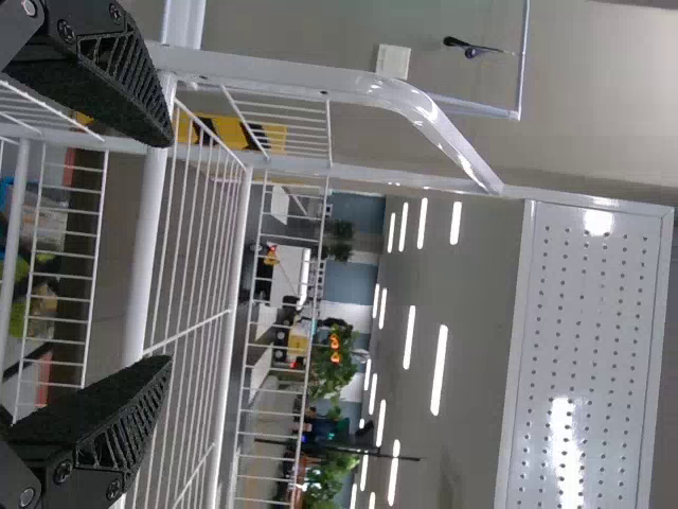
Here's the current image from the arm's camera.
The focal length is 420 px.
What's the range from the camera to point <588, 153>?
1508 millimeters
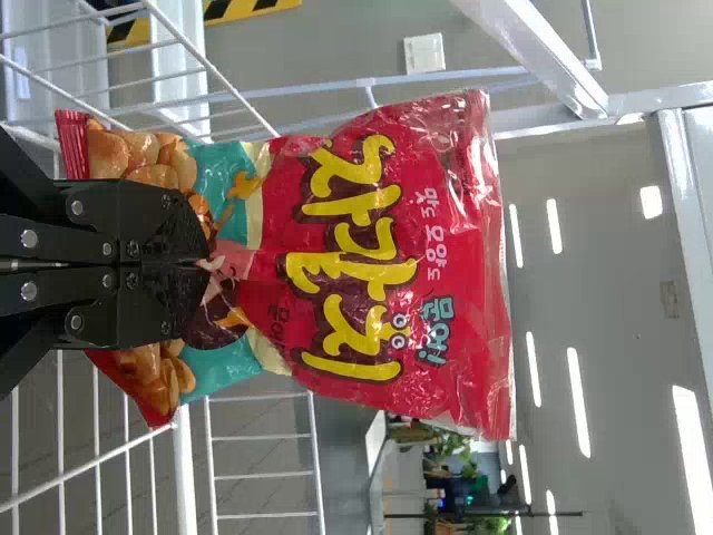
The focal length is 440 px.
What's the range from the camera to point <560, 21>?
1271 millimeters
